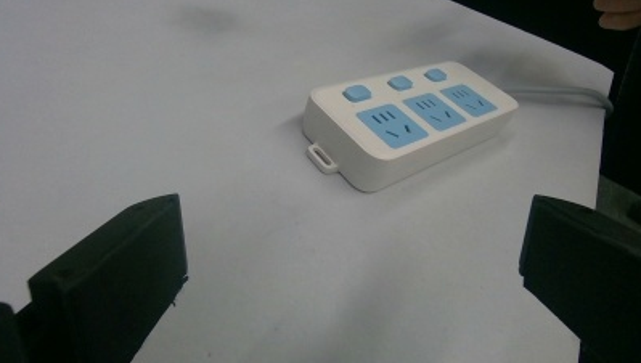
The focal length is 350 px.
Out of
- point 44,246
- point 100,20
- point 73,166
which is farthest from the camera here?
point 100,20

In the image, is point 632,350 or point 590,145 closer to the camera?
point 632,350

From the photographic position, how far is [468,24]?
0.470 metres

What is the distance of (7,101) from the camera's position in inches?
7.67

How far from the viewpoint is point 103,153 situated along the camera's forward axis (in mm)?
184

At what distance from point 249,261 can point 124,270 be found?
98mm

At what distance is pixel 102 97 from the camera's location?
0.215m

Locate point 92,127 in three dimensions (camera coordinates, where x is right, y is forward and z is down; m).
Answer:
(-0.129, 0.195, -0.030)

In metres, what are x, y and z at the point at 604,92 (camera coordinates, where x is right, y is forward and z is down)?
(0.343, 0.419, -0.108)

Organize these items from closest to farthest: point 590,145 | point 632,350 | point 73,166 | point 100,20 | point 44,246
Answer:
point 632,350
point 44,246
point 73,166
point 100,20
point 590,145

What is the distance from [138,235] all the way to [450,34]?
1.485 feet

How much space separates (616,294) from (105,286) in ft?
0.298

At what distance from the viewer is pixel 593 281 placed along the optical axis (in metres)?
0.067

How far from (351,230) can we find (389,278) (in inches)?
1.25

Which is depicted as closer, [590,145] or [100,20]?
[100,20]

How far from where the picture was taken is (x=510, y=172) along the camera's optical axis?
0.839 ft

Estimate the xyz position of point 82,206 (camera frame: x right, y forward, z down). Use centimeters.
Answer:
(-11.1, 16.1, 1.2)

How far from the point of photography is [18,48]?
0.228m

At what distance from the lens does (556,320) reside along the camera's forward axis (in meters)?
0.172

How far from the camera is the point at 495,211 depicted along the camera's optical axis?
0.223 meters

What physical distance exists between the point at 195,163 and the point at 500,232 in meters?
0.184

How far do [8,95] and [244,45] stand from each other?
0.542 feet

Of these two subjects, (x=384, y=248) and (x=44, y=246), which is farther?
(x=384, y=248)
